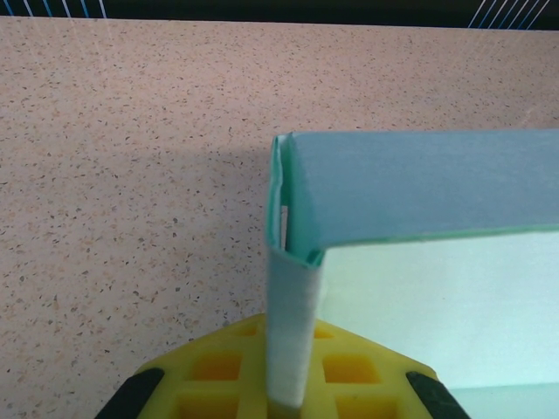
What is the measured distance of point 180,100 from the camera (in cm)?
31.6

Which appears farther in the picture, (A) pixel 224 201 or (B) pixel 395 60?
(B) pixel 395 60

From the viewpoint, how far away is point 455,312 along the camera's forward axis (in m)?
0.10

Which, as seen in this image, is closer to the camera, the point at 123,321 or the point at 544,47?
the point at 123,321

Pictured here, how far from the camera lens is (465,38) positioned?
0.46 meters

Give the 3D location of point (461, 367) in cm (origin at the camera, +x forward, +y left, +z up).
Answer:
(11.9, -6.5, -5.6)

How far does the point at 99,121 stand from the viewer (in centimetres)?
28.8

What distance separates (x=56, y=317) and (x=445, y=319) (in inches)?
8.29

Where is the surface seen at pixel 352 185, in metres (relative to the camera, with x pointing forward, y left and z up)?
(0.056, -0.012, 0.004)

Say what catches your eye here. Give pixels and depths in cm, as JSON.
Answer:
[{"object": "folded panel", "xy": [419, 192], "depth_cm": 5.4}]

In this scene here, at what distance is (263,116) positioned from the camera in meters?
0.32

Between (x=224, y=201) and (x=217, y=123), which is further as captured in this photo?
(x=217, y=123)

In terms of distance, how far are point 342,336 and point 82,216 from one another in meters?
0.22

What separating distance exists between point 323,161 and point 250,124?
26.1cm

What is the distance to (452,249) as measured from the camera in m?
0.09

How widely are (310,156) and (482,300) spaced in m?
0.08

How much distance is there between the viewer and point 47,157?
0.856 ft

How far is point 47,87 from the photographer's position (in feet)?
0.99
